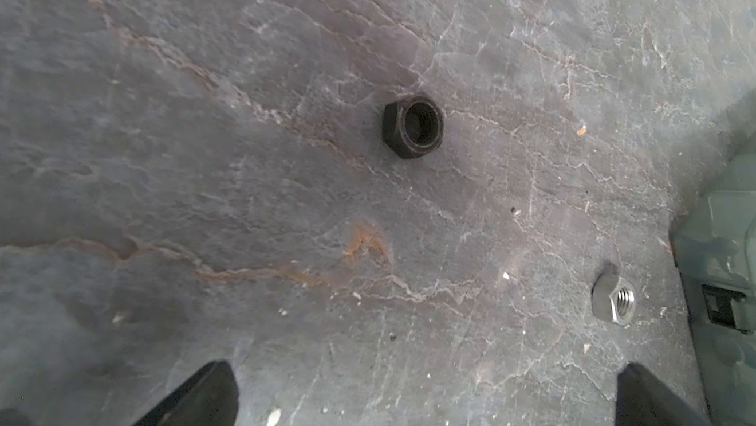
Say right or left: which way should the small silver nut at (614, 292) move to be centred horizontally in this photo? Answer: left
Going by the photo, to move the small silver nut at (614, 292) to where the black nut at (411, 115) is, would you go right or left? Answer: left
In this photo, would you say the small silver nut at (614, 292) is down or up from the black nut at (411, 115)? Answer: down
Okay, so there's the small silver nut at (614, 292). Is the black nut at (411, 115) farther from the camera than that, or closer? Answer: closer
